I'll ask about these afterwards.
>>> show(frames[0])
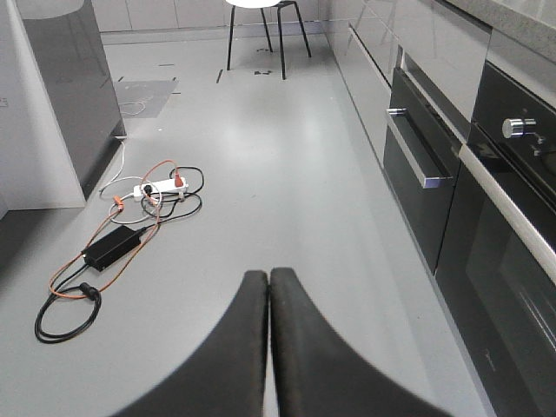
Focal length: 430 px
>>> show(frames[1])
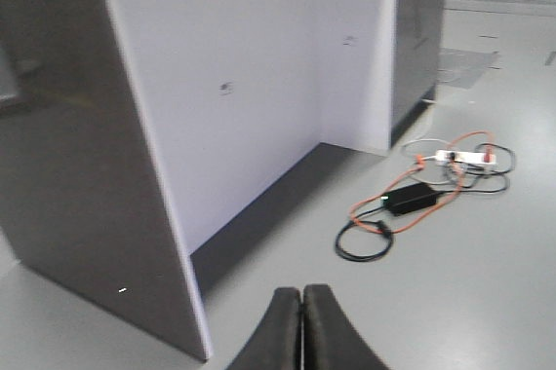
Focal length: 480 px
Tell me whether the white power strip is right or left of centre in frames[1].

Right

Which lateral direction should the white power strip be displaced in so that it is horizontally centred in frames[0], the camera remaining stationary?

Right

